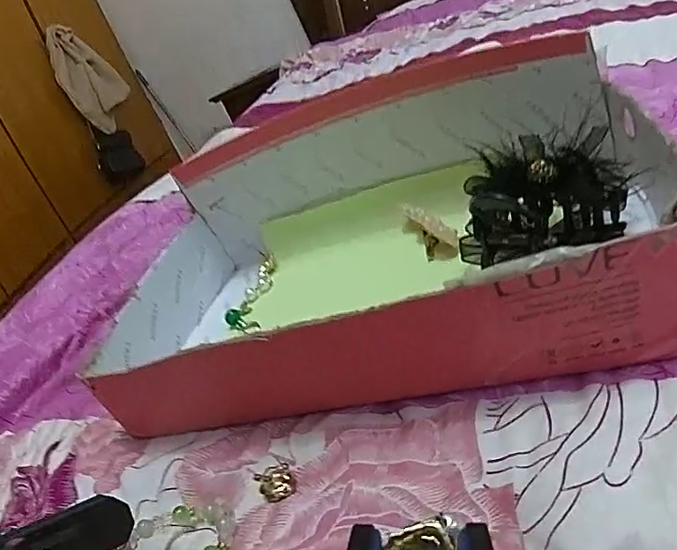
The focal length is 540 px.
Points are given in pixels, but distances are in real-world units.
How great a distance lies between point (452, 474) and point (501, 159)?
0.15m

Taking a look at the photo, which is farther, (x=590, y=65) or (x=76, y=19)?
(x=76, y=19)

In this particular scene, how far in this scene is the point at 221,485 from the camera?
0.676ft

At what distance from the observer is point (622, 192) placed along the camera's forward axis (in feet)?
0.68

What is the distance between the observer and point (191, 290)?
34.8cm

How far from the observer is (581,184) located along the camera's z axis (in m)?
0.21

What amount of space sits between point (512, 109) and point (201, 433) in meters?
0.23

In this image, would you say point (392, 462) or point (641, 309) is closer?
point (641, 309)

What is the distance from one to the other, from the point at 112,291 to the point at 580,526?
1.369 feet

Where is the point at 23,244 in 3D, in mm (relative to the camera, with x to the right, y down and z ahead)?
(-1193, -184, 1817)

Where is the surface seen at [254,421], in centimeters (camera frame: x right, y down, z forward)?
(-3.8, 6.3, 23.0)

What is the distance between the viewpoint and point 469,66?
268 millimetres

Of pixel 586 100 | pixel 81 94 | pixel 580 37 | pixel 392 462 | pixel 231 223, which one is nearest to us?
pixel 392 462

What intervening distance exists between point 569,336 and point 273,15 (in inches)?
87.34

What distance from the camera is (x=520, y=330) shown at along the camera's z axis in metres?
0.17

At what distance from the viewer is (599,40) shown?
22.82 inches

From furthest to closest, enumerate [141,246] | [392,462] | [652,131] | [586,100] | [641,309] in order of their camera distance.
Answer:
[141,246] → [586,100] → [652,131] → [392,462] → [641,309]

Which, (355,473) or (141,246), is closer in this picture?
(355,473)

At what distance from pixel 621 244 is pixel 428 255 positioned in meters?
0.14

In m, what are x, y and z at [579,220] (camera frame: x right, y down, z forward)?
(0.099, -0.027, 0.211)

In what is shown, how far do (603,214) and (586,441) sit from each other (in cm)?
10.9

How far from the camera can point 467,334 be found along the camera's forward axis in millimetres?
171

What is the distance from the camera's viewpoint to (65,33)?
197.1 cm
